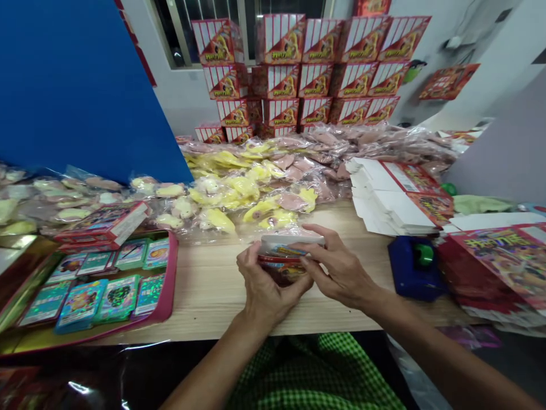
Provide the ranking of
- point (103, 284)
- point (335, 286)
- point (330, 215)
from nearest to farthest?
point (335, 286)
point (103, 284)
point (330, 215)

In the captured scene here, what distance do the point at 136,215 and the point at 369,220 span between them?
1.931 ft

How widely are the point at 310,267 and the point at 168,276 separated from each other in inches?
11.31

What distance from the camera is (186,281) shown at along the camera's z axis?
389 mm

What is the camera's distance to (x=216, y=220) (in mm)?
484

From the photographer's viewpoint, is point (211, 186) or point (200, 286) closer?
point (200, 286)

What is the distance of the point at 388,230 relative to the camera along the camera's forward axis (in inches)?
17.63

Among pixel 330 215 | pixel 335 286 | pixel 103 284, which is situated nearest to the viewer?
pixel 335 286

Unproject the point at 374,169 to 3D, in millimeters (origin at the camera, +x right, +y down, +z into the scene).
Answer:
(328, -152, 598)

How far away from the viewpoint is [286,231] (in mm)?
484

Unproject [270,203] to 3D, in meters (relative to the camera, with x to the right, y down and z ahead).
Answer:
(-0.008, -0.006, 0.544)

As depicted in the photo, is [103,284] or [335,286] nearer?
[335,286]

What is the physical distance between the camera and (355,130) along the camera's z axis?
0.771 metres

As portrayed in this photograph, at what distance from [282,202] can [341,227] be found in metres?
0.201

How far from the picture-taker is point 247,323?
0.247 meters

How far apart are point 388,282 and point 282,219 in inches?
12.02

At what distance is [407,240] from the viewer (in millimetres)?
425

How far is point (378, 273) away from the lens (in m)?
0.422

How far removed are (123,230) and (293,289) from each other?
0.406m

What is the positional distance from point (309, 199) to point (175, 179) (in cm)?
45.7

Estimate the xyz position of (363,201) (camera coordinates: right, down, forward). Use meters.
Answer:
(0.251, -0.011, 0.509)

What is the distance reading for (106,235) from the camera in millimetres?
356

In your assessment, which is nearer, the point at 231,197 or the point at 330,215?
the point at 231,197
